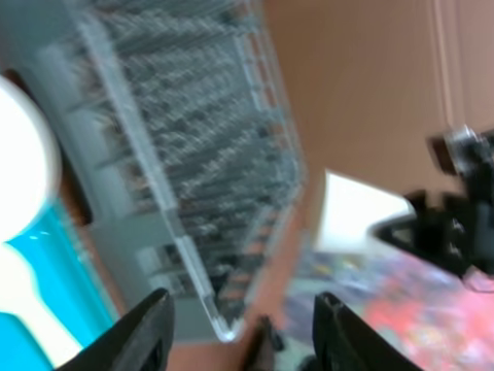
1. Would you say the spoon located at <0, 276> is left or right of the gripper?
left
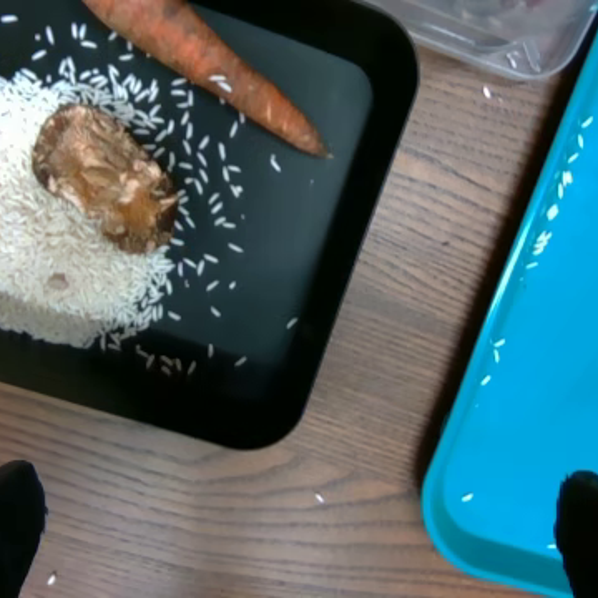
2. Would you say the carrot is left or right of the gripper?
left
